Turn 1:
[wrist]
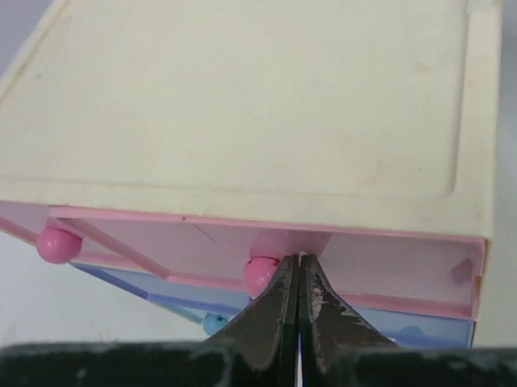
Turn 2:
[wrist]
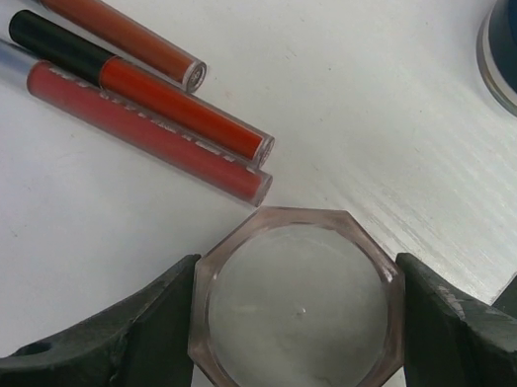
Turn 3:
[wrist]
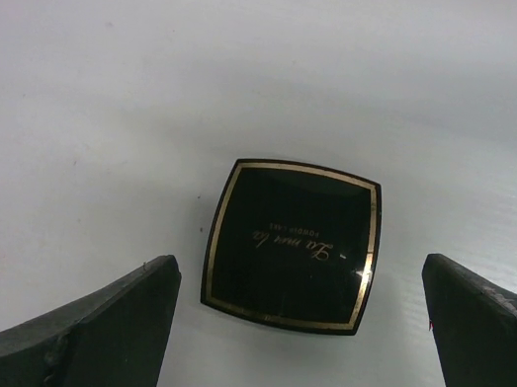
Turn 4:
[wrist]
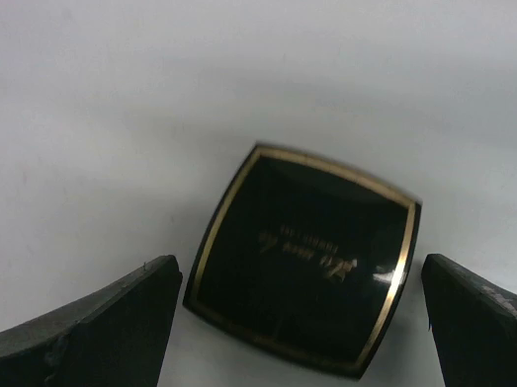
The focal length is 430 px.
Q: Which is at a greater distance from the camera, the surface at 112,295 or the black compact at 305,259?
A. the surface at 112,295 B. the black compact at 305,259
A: B
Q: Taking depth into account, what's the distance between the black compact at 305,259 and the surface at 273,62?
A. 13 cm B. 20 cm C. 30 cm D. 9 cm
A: D
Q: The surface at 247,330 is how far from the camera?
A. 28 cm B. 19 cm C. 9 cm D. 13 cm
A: D
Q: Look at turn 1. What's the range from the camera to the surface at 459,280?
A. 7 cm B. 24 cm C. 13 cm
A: C
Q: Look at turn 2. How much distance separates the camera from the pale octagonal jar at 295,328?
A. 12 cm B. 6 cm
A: A
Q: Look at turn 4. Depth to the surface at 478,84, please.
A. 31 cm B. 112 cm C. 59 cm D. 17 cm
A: D
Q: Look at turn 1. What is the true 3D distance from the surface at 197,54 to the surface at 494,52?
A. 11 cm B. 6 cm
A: A
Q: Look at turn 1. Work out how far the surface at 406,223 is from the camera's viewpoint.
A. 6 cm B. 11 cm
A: B
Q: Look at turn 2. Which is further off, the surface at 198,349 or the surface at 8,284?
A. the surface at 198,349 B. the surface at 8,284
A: B
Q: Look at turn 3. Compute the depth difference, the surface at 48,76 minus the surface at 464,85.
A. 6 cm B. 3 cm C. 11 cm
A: B
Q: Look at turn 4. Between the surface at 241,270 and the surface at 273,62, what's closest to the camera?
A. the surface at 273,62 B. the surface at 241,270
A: B
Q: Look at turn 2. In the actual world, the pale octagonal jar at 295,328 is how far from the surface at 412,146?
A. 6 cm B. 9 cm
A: B
